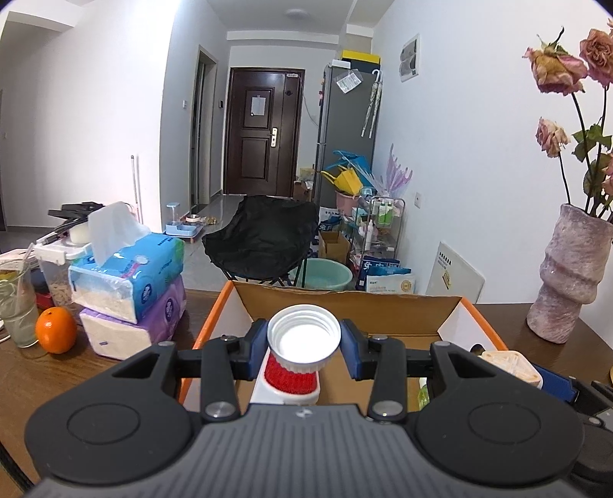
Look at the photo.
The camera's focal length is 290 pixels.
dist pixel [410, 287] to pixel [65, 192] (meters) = 3.32
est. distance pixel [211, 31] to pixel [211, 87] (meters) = 0.83
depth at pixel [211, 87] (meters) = 3.25
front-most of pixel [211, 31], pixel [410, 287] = pixel [410, 287]
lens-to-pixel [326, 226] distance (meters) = 2.67
